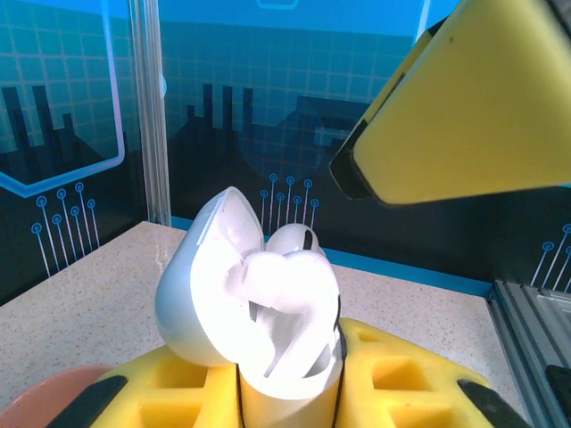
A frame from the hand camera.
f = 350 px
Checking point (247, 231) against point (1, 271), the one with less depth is point (247, 231).
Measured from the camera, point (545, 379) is 17.1 inches away.
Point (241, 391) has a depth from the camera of 2.9 inches.
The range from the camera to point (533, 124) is 2.0 inches.
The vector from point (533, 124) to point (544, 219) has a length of 26.9 inches.
